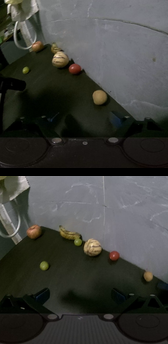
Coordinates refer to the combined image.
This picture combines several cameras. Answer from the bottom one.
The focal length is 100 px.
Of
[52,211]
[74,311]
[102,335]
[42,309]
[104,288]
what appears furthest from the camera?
[52,211]

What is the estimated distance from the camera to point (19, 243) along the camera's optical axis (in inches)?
15.53

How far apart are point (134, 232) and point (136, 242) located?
30 mm

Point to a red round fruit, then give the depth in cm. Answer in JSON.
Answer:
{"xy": [114, 255], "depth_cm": 26.2}

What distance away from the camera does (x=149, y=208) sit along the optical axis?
0.463 ft

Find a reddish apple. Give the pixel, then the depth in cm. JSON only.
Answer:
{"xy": [34, 231], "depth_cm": 35.5}

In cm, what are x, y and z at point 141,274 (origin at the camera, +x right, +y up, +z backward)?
(16.6, -4.1, -24.0)

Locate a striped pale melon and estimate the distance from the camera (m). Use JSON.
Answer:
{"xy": [92, 247], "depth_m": 0.260}

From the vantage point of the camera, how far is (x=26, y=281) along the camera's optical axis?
0.258 meters

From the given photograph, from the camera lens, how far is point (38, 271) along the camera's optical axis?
0.278 meters

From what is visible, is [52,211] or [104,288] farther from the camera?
[52,211]

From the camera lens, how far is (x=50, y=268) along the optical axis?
0.281 meters

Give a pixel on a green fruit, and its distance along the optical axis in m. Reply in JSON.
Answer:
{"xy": [78, 242], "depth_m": 0.318}

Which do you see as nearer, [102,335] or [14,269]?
[102,335]

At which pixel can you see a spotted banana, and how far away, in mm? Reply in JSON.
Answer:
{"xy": [69, 234], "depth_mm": 334}

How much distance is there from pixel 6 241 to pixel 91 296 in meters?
1.089

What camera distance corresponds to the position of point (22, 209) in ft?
1.530

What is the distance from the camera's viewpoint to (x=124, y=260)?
277mm

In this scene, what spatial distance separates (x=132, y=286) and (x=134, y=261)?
0.080 metres

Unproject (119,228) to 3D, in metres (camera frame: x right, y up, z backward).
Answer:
(0.091, 0.083, -0.225)

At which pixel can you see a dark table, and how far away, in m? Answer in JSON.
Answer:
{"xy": [66, 277], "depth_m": 0.258}

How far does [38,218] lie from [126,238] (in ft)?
1.425

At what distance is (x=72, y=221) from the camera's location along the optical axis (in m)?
0.314
